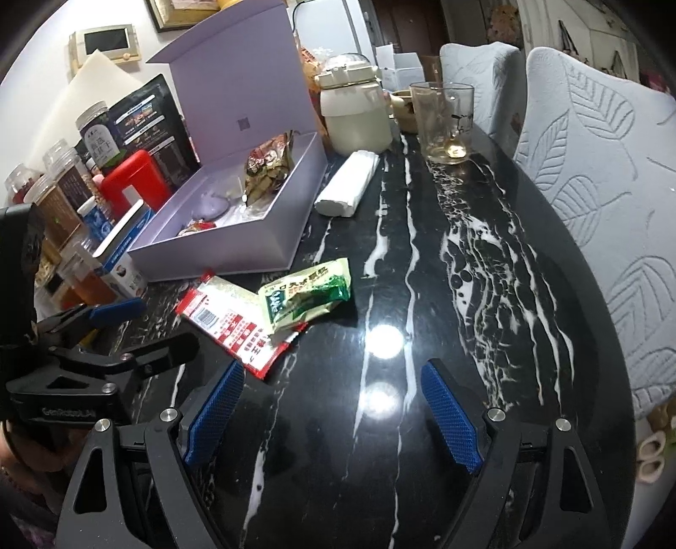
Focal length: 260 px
- Need depth of the cream jug seen at (355,114) from the camera. Tell me briefly.
- Maybe 29.3 cm.
- I need to know which is nearer the camera, the white roll seen at (349,184) or the surface at (215,207). Answer in a sentence.
- It's the white roll seen at (349,184).
- distance from camera to the surface at (482,323)? Answer in a sentence.
- That's 15.6 cm.
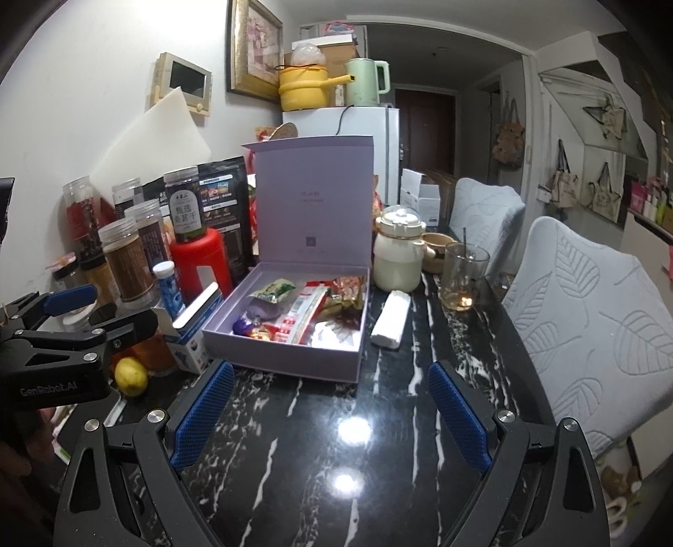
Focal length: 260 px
- Need depth of the open pale purple cardboard box seen at (290,362) from the camera. Tell me briefly.
- Maybe 32.2 cm.
- distance from camera to the shiny snack packets seen at (308,312)? Answer in a sentence.
- That's 38.5 cm.
